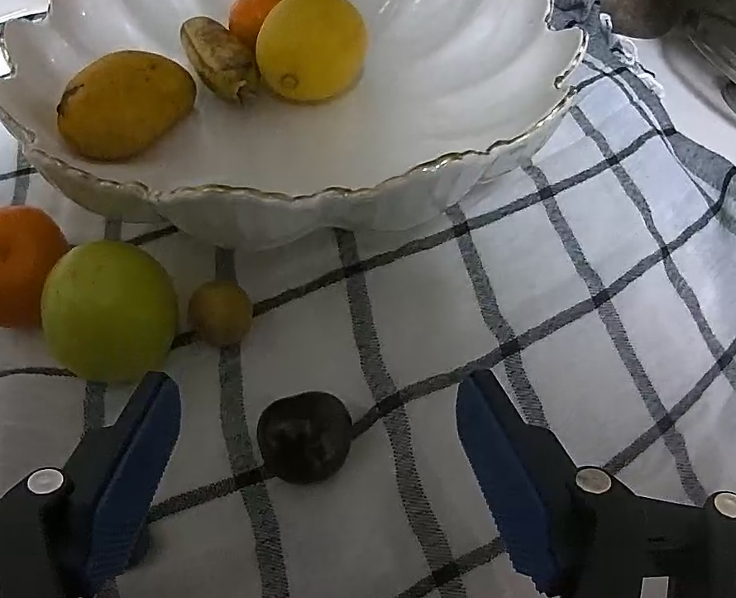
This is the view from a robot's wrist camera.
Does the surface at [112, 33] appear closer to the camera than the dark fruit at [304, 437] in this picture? No
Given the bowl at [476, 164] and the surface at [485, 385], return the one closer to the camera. surface at [485, 385]
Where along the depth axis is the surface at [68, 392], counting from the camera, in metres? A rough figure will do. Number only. 0.16
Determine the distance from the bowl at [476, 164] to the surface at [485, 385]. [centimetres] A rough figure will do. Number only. 7
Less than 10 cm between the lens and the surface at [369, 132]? No
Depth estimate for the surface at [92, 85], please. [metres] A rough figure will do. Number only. 0.18
